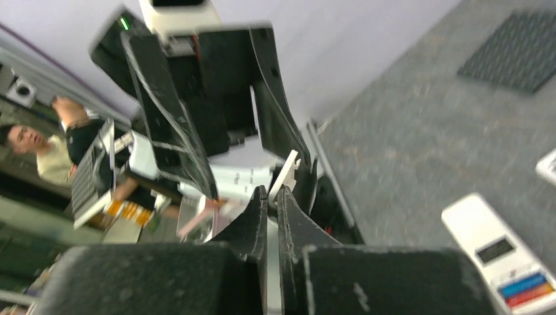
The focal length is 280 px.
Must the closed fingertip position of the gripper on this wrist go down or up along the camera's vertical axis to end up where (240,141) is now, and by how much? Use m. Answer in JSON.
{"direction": "up", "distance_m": 0.032}

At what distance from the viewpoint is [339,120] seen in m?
0.690

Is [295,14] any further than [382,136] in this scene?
Yes

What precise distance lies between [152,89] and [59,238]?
4.964 meters

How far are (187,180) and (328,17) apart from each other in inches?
22.28

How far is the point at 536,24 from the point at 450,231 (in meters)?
0.341

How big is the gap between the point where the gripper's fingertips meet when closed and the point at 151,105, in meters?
0.112

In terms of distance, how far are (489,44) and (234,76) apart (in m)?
0.471

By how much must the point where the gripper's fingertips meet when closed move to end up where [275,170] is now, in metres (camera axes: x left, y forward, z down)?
(0.000, 0.347, 0.004)

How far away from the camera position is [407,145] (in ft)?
1.642

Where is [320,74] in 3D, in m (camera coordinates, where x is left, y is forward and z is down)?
(-0.110, 0.702, -0.207)

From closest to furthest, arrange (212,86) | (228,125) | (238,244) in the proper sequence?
1. (238,244)
2. (212,86)
3. (228,125)

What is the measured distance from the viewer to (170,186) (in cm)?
54.9

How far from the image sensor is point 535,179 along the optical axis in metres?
0.335

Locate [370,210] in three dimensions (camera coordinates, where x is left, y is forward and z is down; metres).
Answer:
(-0.163, 0.490, 0.091)

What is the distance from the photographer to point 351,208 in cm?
52.4

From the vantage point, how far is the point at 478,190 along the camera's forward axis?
375mm

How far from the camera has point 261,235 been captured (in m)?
0.082

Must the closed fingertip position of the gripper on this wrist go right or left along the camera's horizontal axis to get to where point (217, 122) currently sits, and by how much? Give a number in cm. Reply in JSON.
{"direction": "left", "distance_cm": 4.7}

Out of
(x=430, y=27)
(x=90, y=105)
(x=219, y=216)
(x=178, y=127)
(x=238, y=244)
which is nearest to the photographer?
(x=238, y=244)

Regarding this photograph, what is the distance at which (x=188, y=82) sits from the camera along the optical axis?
217mm

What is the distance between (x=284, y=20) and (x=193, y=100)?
48.1 centimetres

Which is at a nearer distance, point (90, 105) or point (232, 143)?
point (232, 143)

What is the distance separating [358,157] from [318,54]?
270 millimetres

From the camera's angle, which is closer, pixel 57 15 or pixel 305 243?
pixel 305 243

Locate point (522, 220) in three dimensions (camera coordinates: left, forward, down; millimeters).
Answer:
(-285, 325, 72)

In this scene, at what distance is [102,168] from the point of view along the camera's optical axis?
65.0 centimetres
